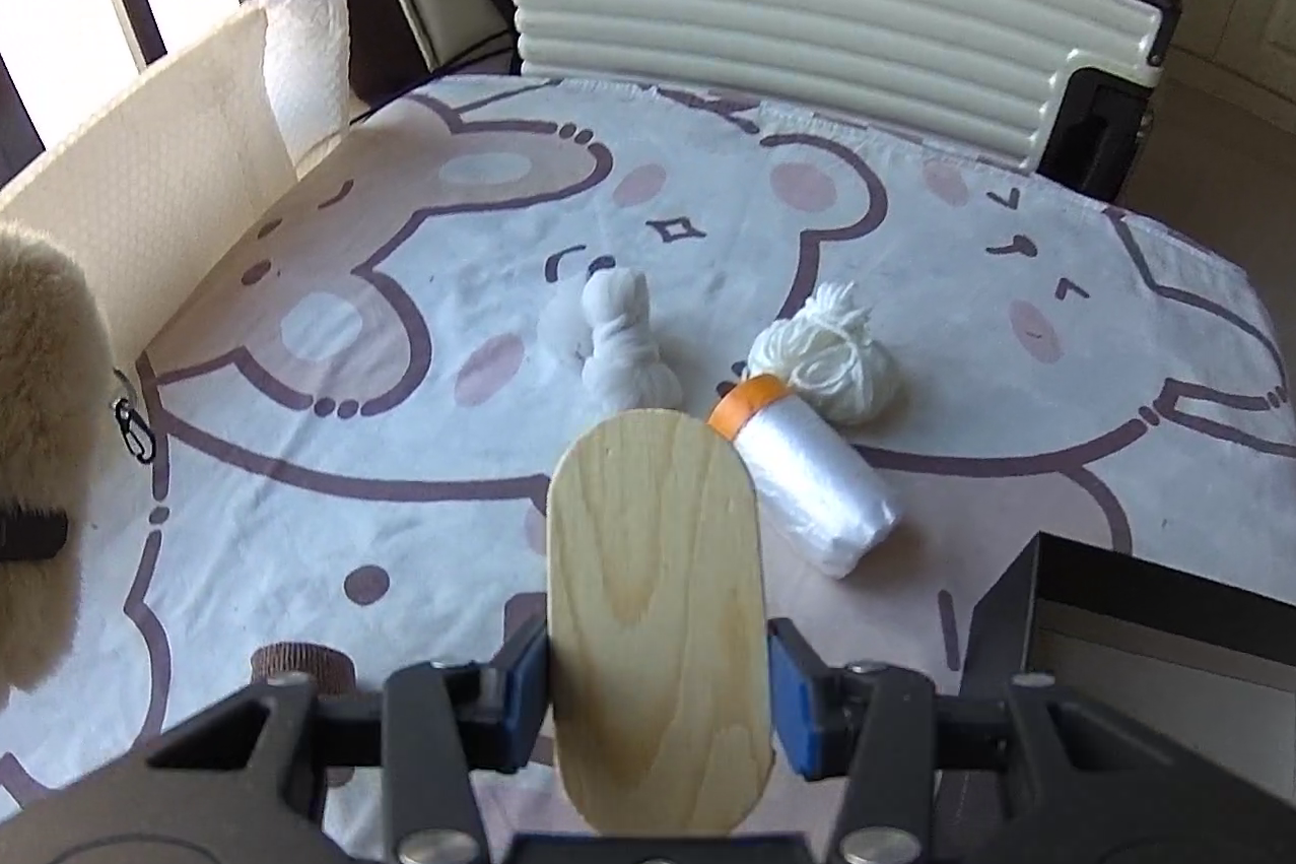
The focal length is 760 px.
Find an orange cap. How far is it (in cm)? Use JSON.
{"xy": [759, 390], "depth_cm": 31.5}
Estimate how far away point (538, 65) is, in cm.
55.4
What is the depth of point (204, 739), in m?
0.07
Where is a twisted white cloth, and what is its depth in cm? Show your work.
Position in the image: (827, 353)
Edges: (791, 318), (871, 418)
Apparent size = √((871 - 791)² + (418 - 318)²) = 128 px
True size ≈ 5.9 cm
Depth = focal length × true size / apparent size = 760 × 5.9 / 128 = 35.0 cm
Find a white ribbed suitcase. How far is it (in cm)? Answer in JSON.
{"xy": [996, 19], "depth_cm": 40.5}
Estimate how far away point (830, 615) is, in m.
0.30
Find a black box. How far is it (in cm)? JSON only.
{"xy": [1267, 688], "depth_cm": 25.9}
